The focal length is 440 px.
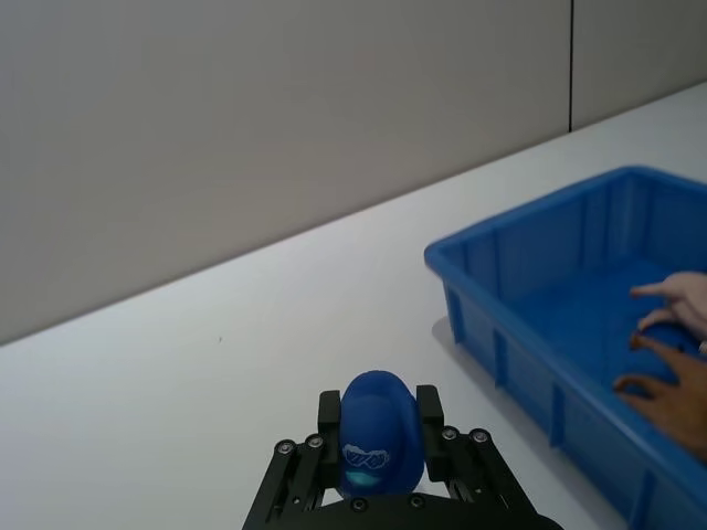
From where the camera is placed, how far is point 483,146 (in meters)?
0.537

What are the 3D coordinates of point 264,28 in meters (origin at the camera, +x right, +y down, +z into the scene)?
(-0.083, -0.211, 0.396)

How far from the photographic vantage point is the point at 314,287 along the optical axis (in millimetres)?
385

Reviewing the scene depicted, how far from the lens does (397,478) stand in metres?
0.148

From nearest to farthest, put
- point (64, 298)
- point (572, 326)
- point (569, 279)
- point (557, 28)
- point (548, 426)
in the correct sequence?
point (548, 426)
point (572, 326)
point (569, 279)
point (64, 298)
point (557, 28)

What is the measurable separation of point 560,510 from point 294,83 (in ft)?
1.302

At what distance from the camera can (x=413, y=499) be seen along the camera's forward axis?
0.112m

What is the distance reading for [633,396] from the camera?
20.5cm

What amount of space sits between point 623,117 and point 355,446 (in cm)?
62.4

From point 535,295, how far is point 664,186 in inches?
4.28

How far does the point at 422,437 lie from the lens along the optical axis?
0.500 ft

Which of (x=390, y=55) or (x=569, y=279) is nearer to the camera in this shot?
(x=569, y=279)

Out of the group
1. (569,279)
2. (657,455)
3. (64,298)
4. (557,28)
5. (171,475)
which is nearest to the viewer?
(657,455)

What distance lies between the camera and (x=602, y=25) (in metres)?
0.530

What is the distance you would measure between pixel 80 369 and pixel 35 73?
0.790 ft

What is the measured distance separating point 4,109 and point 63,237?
0.376 ft

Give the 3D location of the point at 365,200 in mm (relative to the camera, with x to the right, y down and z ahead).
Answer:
(11, -67, 505)

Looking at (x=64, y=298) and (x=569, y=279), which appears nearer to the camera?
(x=569, y=279)

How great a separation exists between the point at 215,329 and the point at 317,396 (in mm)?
127

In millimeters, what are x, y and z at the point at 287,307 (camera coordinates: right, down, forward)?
(-57, 41, 365)

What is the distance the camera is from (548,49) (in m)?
0.515

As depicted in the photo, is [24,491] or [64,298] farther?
[64,298]

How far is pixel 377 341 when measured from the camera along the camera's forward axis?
309mm
